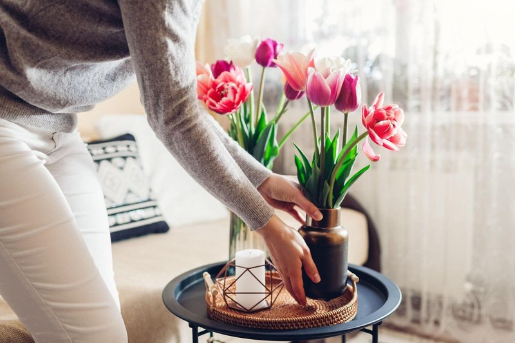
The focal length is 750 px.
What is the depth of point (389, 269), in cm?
261.0
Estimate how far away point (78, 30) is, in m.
1.366
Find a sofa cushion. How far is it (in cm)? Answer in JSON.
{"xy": [165, 173], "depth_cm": 268.3}
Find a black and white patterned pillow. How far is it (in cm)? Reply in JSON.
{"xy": [126, 189], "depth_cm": 236.2}
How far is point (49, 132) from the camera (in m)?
1.503
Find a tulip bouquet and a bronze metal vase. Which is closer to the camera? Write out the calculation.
Tulip bouquet: pixel (246, 111), depth ≈ 178.5 cm
Bronze metal vase: pixel (326, 254), depth ≈ 148.8 cm
Compare the depths: 148.8 < 178.5
Closer to the camera: bronze metal vase
